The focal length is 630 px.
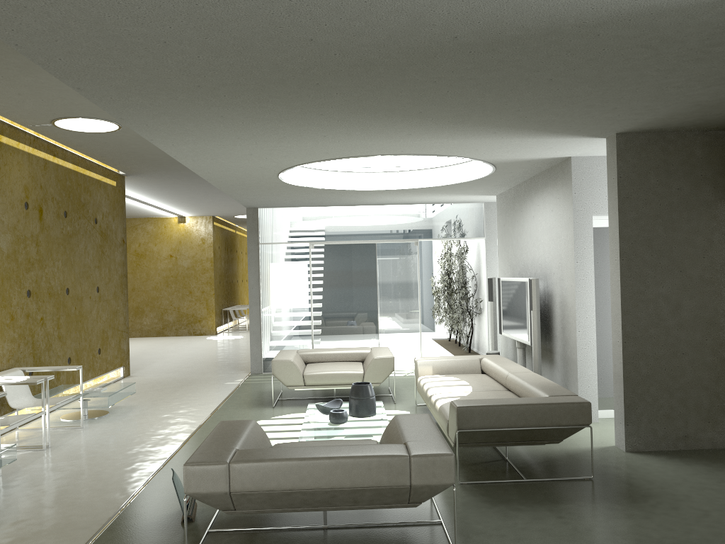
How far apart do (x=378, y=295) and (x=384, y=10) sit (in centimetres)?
768

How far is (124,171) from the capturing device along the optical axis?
9.98m

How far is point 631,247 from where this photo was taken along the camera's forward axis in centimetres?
532

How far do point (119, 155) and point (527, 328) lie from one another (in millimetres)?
5900

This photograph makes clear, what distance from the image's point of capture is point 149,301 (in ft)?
56.6

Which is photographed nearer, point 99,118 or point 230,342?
point 99,118

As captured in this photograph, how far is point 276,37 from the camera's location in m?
2.99

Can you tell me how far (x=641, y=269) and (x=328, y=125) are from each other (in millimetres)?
2897

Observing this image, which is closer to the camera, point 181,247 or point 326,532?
point 326,532

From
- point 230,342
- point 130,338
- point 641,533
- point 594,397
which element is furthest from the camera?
point 130,338

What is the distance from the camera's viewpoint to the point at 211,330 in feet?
56.7

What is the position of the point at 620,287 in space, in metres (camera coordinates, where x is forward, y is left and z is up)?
(5.32, -2.19, -0.13)

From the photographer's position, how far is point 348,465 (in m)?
3.40

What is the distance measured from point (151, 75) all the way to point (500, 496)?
3498 millimetres

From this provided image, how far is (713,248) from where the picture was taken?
5344 millimetres

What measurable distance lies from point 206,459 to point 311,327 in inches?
266

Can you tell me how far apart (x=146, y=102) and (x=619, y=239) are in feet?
12.7

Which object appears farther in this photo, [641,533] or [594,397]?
[594,397]

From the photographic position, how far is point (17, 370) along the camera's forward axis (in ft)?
21.4

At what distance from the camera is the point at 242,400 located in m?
8.00

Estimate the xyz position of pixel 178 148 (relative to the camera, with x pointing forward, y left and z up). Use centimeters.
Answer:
(544, 160, 107)

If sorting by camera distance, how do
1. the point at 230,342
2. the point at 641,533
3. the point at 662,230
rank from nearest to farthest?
1. the point at 641,533
2. the point at 662,230
3. the point at 230,342

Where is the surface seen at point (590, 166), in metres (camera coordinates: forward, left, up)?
(6.37, -2.32, 1.07)
